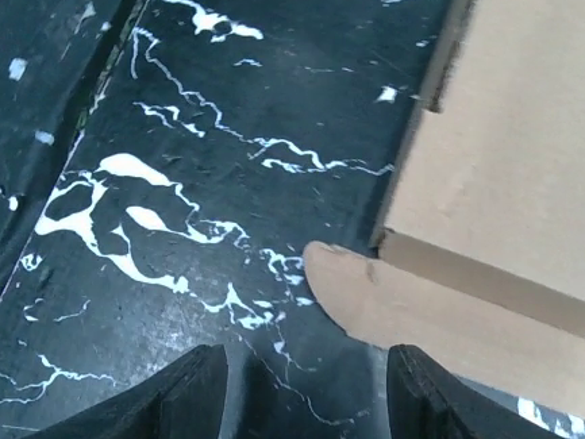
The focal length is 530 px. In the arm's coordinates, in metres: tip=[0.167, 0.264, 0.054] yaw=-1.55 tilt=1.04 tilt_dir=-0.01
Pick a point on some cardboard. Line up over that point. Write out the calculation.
Cardboard: at (574, 205)
Spot straight below the gripper: (298, 363)
Gap right in the picture ~ 0.085 m
Gap up in the picture ~ 0.047 m
Picture right, in the arm's axes = (cos(yaw), sin(yaw)) = (cos(-1.55), sin(-1.55)) = (0.021, -1.000)
Picture up, in the arm's axes = (-sin(yaw), cos(yaw)) = (1.000, 0.021)
Move = gap right * picture right + gap up * picture up = 0.085 * (0.021, -1.000) + 0.047 * (1.000, 0.021) = (0.049, -0.084) m
Goal = tip + move = (0.167, 0.264) + (0.049, -0.084) = (0.216, 0.180) m
Length of the move = sqrt(0.049**2 + (-0.084)**2) = 0.097 m
Lined up already (within 0.02 m)? 0.097 >= 0.02, so no
